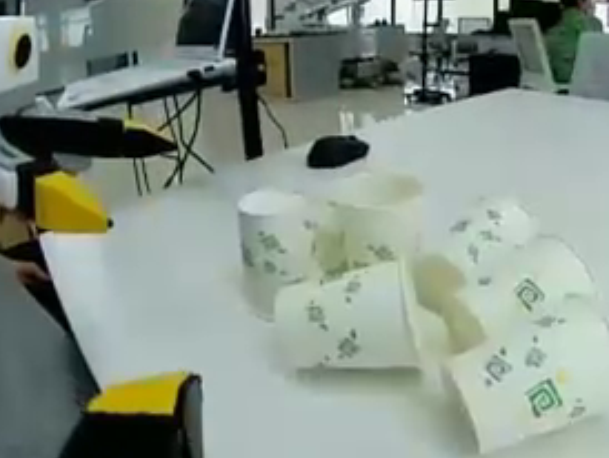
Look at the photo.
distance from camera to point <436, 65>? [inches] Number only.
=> 186.4
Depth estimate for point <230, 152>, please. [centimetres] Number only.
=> 339.9
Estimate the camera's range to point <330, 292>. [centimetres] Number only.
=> 28.2
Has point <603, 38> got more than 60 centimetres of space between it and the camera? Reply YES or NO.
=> YES.
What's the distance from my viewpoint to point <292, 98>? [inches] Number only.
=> 196.0
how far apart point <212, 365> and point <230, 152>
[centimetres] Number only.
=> 318.0
